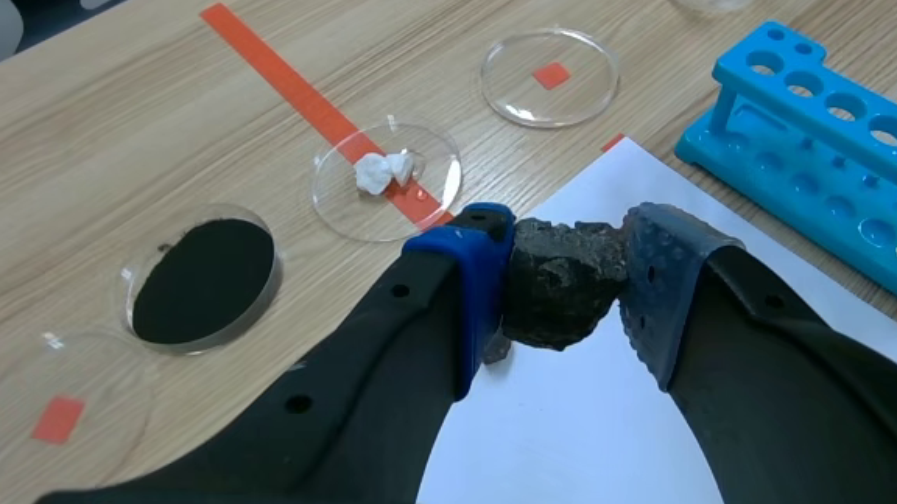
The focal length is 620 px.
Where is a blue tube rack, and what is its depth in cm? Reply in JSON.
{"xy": [796, 164], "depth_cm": 33.7}
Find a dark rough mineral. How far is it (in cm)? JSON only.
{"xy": [567, 276], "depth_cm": 14.2}
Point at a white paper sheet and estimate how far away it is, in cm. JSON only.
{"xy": [567, 478], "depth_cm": 26.8}
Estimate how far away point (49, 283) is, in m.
0.342
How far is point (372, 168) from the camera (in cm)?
35.6
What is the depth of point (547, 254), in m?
0.142
